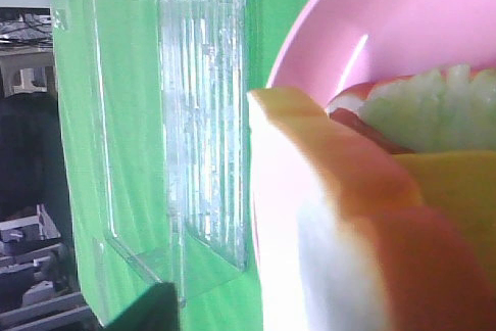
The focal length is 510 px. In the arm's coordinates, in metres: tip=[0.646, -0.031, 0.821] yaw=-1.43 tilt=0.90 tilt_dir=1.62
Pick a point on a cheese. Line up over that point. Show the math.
Cheese: pixel (479, 187)
Where the gripper would land: (481, 232)
Offset right in the picture ~ 0.021 m
Offset up in the picture ~ 0.029 m
Picture right, in the arm's axes = (cos(yaw), sin(yaw)) = (cos(-1.43), sin(-1.43)) = (0.140, -0.990)
Picture up, in the arm's axes = (-sin(yaw), cos(yaw)) = (0.990, 0.140)
Move = offset right * picture right + offset up * picture up = 0.021 * (0.140, -0.990) + 0.029 * (0.990, 0.140) = (0.032, -0.017) m
New position = tip + move = (0.646, -0.031) + (0.032, -0.017) = (0.678, -0.048) m
Length of the move = sqrt(0.032**2 + (-0.017)**2) = 0.036 m
Lined up before the move (within 0.02 m)? 0.036 >= 0.02, so no
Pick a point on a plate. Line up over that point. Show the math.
Plate: pixel (403, 13)
Where the gripper would land: (481, 232)
Offset right in the picture ~ -0.039 m
Offset up in the picture ~ 0.069 m
Picture right, in the arm's axes = (cos(yaw), sin(yaw)) = (cos(-1.43), sin(-1.43)) = (0.140, -0.990)
Picture up, in the arm's axes = (-sin(yaw), cos(yaw)) = (0.990, 0.140)
Move = offset right * picture right + offset up * picture up = -0.039 * (0.140, -0.990) + 0.069 * (0.990, 0.140) = (0.063, 0.048) m
New position = tip + move = (0.646, -0.031) + (0.063, 0.048) = (0.709, 0.017) m
Length of the move = sqrt(0.063**2 + 0.048**2) = 0.079 m
Lined up before the move (within 0.02 m)? 0.079 >= 0.02, so no
